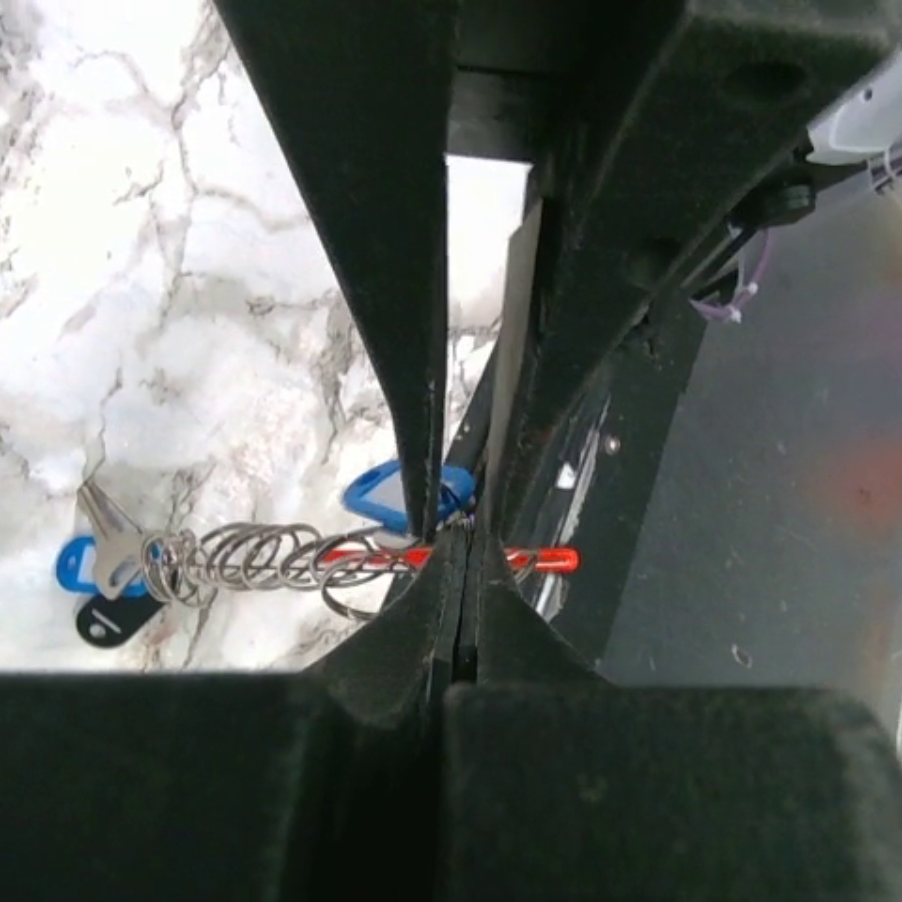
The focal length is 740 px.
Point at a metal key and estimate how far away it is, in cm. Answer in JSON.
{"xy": [119, 536], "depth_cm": 29.5}
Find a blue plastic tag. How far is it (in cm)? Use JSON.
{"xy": [74, 564], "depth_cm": 28.8}
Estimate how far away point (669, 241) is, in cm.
9.6
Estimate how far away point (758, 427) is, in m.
0.58
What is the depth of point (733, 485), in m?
0.55
